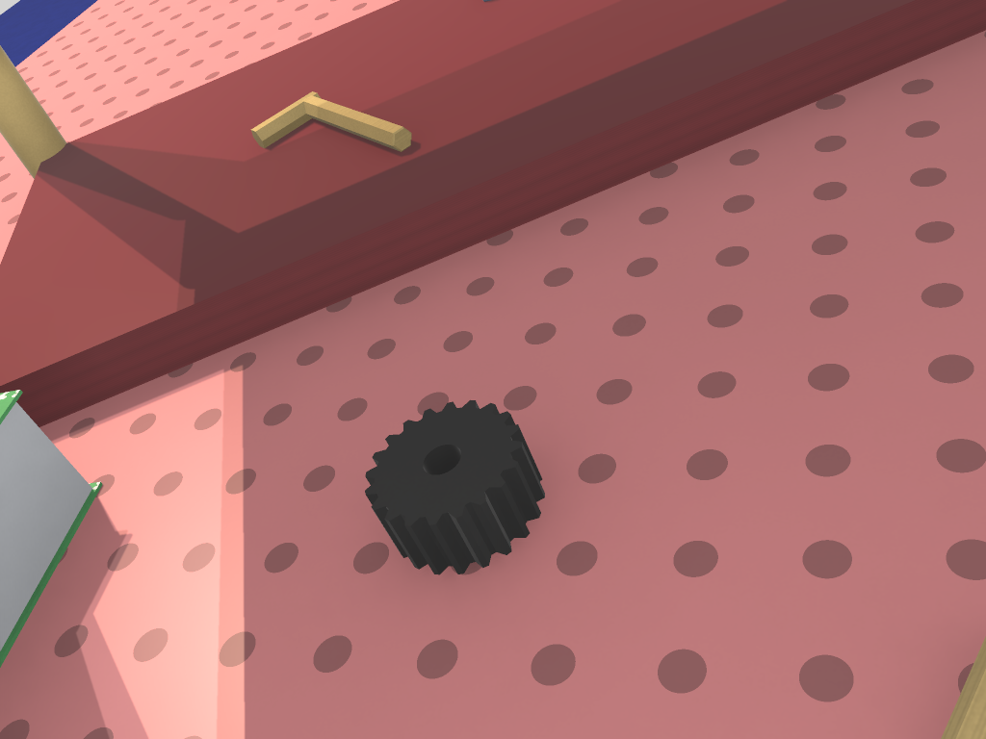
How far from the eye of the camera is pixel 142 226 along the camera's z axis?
0.326 m

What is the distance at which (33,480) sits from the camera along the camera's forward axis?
0.234 m

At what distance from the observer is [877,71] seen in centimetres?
27.6

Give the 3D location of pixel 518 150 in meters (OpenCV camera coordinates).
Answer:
(0.007, -0.062, 0.277)

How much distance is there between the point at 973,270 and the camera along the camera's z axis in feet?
0.675

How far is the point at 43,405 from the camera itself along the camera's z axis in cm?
28.2

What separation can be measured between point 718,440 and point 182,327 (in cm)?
15.9

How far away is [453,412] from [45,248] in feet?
0.683

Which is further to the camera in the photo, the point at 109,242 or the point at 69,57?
the point at 69,57

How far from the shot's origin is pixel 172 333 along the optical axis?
0.277 metres

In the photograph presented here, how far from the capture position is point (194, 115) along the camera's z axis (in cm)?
39.3

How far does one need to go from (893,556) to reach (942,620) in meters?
0.014

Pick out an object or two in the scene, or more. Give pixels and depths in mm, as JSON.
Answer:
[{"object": "hex key", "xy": [332, 118], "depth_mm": 328}]

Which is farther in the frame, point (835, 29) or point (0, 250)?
point (0, 250)

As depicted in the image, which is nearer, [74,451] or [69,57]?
[74,451]

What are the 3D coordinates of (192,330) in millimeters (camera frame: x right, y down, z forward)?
(-86, -11, 278)

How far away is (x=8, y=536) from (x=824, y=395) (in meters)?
0.183

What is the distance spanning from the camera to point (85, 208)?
357mm
